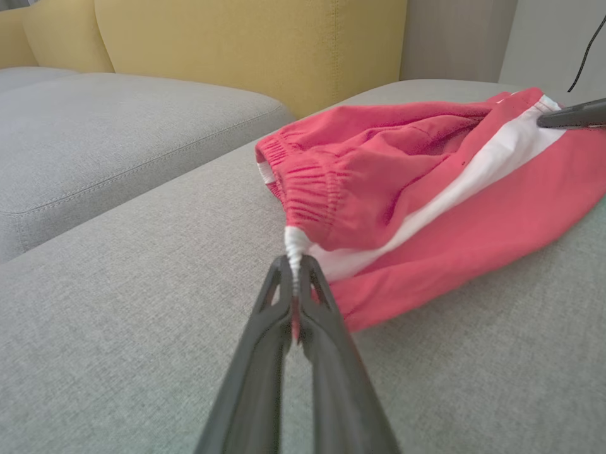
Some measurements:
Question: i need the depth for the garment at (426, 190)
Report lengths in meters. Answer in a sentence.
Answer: From the lens, the garment at (426, 190) is about 0.172 m away.

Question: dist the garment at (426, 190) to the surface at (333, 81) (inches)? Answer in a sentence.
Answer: Measured point to point, the garment at (426, 190) and the surface at (333, 81) are 22.3 in apart.

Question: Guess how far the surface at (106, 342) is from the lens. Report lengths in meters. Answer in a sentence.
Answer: The surface at (106, 342) appears at a camera distance of 0.144 m.

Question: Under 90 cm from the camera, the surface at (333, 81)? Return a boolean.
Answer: True

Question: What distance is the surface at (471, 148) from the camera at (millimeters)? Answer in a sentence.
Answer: From the viewpoint of this photo, the surface at (471, 148) is 207 mm away.

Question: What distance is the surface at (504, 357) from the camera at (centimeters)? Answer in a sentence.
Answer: The camera sees the surface at (504, 357) at a depth of 12.9 cm.

